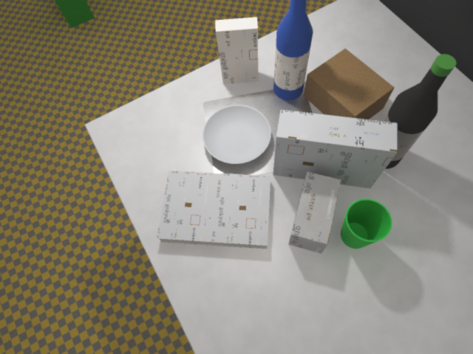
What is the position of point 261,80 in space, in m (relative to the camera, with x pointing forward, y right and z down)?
(0.930, 0.065, -0.254)

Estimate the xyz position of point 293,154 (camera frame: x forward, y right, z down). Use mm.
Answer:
(709, 114, -45)

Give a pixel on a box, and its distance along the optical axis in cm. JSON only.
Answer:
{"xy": [238, 49], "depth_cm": 82.4}

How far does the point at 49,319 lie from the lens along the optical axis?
4.549ft

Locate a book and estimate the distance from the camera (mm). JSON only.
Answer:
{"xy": [216, 209], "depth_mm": 756}

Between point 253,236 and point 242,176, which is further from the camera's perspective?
point 242,176

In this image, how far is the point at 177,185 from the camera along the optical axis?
78.5cm

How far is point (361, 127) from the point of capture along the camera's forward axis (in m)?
0.66

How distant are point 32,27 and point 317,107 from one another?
6.437ft

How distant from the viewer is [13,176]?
5.455ft

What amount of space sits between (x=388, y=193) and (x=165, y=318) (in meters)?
0.98

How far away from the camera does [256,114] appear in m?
0.86

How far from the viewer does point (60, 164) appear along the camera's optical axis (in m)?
1.68

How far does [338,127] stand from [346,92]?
0.18m

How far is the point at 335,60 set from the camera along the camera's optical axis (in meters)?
0.84

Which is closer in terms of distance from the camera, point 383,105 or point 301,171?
point 301,171

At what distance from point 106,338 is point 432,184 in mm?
1237

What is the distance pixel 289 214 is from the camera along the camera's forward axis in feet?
2.53

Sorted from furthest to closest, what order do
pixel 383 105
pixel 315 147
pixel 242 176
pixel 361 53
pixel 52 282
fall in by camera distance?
1. pixel 52 282
2. pixel 361 53
3. pixel 383 105
4. pixel 242 176
5. pixel 315 147
